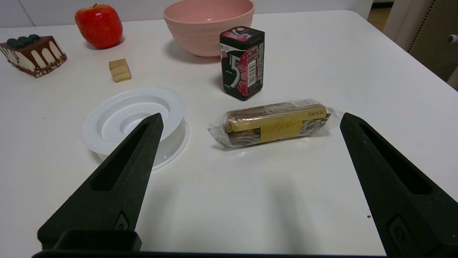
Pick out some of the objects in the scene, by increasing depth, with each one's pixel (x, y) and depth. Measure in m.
1. wrapped brown snack bar: [269, 123], 0.226 m
2. white plastic container: [107, 124], 0.249 m
3. black gum container: [242, 47], 0.257 m
4. pink bowl: [196, 25], 0.325 m
5. small wooden block: [119, 69], 0.353 m
6. chocolate cake slice: [35, 56], 0.376 m
7. red apple: [100, 25], 0.428 m

